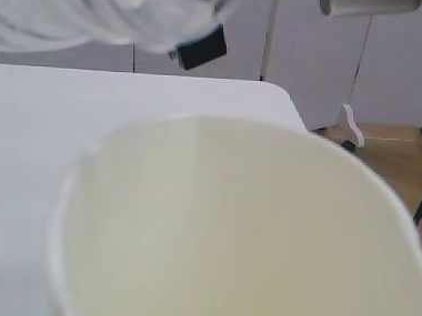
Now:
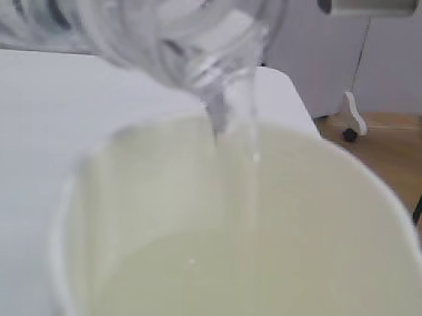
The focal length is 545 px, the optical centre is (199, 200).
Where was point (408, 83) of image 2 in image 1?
[405, 95]
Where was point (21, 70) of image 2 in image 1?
[20, 82]
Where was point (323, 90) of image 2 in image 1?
[321, 102]
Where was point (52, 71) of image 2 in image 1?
[51, 83]
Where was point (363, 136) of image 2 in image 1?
[361, 148]
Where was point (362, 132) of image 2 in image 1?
[360, 144]
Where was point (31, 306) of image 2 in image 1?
out of view
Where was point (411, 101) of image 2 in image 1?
[409, 113]
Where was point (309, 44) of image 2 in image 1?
[307, 57]
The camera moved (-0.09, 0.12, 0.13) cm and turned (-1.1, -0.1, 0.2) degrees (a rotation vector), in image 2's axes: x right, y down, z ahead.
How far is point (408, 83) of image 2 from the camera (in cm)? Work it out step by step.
Same point in image 1: (405, 95)
Lens distortion: small
Corrected for the turn = (405, 95) rotated by (1.1, 0.1, -0.2) degrees = (407, 83)
Disparity in x = 407 - 408 = -1 px, too small to triangulate
Depth by eye ~ 220.6 cm
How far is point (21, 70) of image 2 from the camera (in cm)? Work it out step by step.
Same point in image 1: (20, 82)
Lens distortion: small
Corrected for the turn = (20, 82) rotated by (1.1, 0.1, -0.2) degrees = (20, 72)
Disparity in y = 72 - 70 = 2 px, too small to triangulate
Depth by eye ~ 49.4 cm
